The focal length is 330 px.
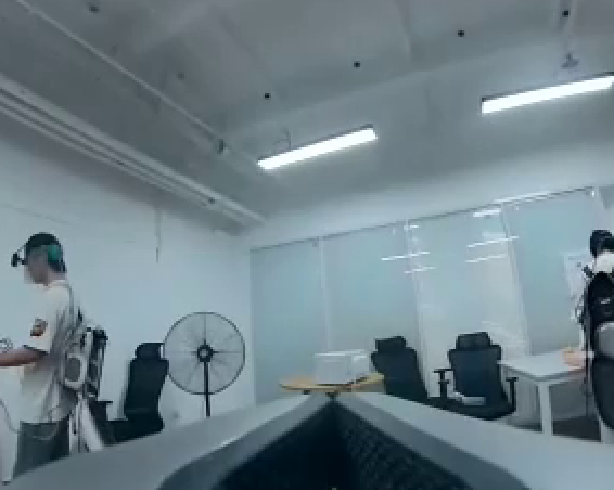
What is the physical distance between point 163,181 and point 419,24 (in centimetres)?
302.8

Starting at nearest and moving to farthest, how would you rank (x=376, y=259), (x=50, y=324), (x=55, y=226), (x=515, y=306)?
(x=50, y=324)
(x=55, y=226)
(x=515, y=306)
(x=376, y=259)

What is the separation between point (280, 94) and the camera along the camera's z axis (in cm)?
368.8

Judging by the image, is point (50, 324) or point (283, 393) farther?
point (283, 393)

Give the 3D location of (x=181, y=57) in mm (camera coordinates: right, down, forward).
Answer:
(-1324, -1926, 3021)

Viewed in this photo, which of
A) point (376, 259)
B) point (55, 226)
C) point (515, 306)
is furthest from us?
point (376, 259)

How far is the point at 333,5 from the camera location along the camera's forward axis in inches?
100.91

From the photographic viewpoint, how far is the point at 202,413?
12.062ft

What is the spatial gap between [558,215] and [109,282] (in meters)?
4.867

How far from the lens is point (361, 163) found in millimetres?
4356

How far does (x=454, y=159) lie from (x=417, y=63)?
1339mm

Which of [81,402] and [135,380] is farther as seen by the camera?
[135,380]

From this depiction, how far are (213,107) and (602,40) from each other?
4.726 metres

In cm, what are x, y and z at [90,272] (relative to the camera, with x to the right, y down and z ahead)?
(-203.4, 25.7, 279.7)

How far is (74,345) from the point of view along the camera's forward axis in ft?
4.816

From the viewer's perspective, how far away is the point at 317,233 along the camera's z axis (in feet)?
14.577

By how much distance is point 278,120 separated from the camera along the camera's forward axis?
3.714 metres

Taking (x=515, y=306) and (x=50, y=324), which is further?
(x=515, y=306)

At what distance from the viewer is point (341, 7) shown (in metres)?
2.582

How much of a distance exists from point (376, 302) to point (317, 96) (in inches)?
99.20

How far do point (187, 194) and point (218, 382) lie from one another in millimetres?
2068

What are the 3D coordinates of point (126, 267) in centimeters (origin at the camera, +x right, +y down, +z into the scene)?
(-185.2, 23.6, 317.3)

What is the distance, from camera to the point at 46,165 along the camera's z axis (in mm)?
2515
